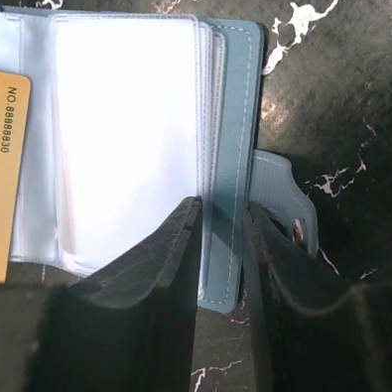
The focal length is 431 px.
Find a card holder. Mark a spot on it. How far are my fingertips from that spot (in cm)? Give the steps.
Where the fingertips would meet: at (220, 209), depth: about 14.9 cm
Card holder: at (131, 125), depth: about 15.0 cm
Forward = object depth - fingertip depth = 15.0 - 14.9 = 0.1 cm
Right of the fingertips: about -3.1 cm
Down from the fingertips: about -2.9 cm
Straight-line distance = sqrt(forward^2 + right^2 + down^2) = sqrt(0.1^2 + (-3.1)^2 + (-2.9)^2) = 4.2 cm
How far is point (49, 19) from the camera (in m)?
0.154
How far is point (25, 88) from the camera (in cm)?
15.7
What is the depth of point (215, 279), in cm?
15.5
